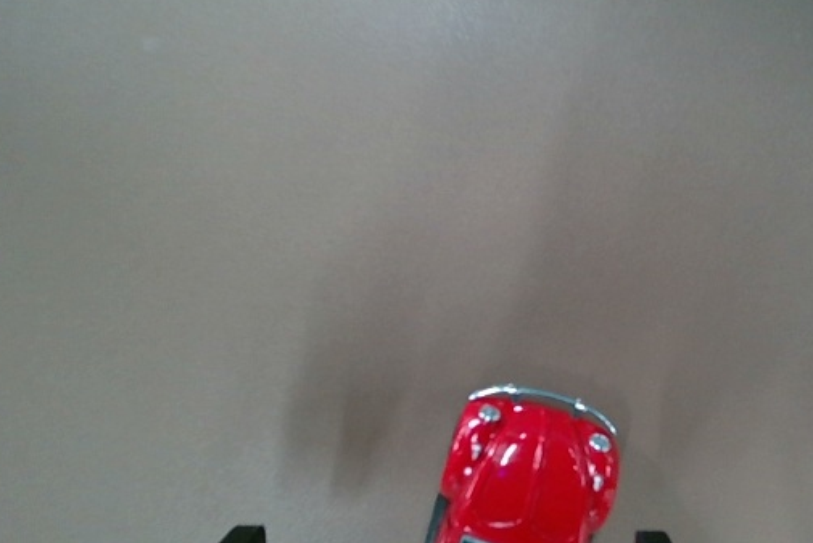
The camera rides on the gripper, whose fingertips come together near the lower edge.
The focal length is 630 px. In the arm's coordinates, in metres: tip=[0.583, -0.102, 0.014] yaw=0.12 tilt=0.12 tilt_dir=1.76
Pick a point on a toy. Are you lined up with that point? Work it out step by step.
Toy: at (528, 480)
Where the gripper would land: (453, 542)
Error right in the picture ≈ 0.019 m
Error up in the picture ≈ 0.018 m
Picture right, in the arm's axes = (cos(yaw), sin(yaw)) = (cos(0.12), sin(0.12)) = (0.993, 0.120)
Picture up, in the arm's axes = (-sin(yaw), cos(yaw)) = (-0.120, 0.993)
Move = error right · picture right + error up · picture up = 0.019 · (0.993, 0.120) + 0.018 · (-0.120, 0.993) = (0.017, 0.020) m
Goal = tip + move = (0.583, -0.102) + (0.017, 0.020) = (0.600, -0.082) m
Length of the move = √(0.017² + 0.020²) = 0.026 m
Lined up (within 0.02 m)? 0.026 ≥ 0.02, so no
